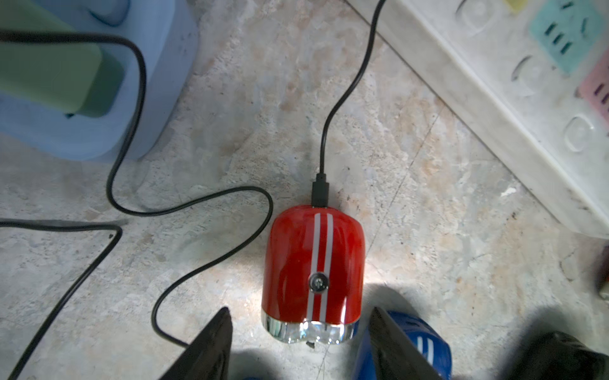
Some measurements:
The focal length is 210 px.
Relative to my fingertips, how far to the side is the red shaver at pixel <312, 263> in cm? Tell me briefly.
Answer: It's 0.6 cm right.
With depth held fixed, what translation aligns the gripper with the squat black connector at pixel <320, 192> in cm? Tell me briefly.
Answer: Move 1.1 cm right and 3.5 cm up.
Vertically, in the gripper's view, how far is the blue shaver at pixel <438, 350> from the jaws' center line in cm? Tell me briefly.
Answer: 4.2 cm down.
how far till the fingertips are even with the blue shaver at pixel <438, 350>
(in cm) Tell me briefly.
Answer: 0.8 cm in the pointing direction.
what's the forward distance to the red shaver at pixel <312, 263> from the fingertips along the tool axis
(in cm) Tell me briefly.
Answer: Roughly 1.3 cm.
left or right for the blue shaver at pixel <438, 350>
Tell me briefly.
Answer: The answer is right.
